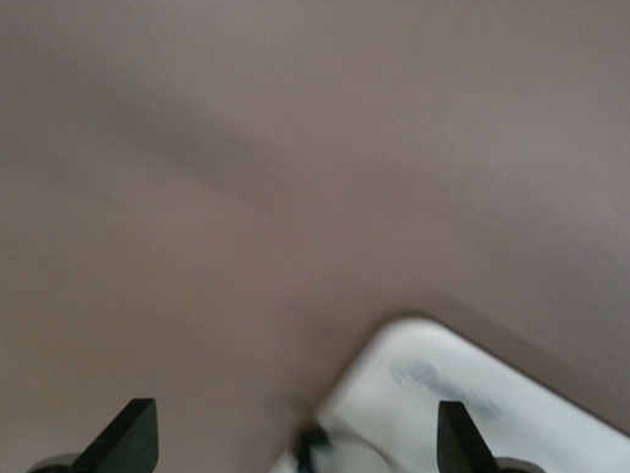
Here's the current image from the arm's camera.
> If I'm looking through this camera, how far away is pixel (138, 462) in cm? Leave out the unit.
13.6
> Calculate the distance from pixel (200, 449) to pixel (370, 214). Give it in cm. Leave out the unit.
24.6
> Could you estimate how far pixel (596, 367) is from the camera in cm? Leave out the unit.
35.1
> Determine whether pixel (413, 89) is positioned at a distance of less than 40cm from the camera. Answer yes or no.
Yes.
> What's the extra depth of pixel (200, 449) beyond pixel (370, 214) in cm? Leave out the unit.
7.4
> how far is it pixel (382, 200) to pixel (596, 367)
Give it in cm. Leave out the unit.
21.1
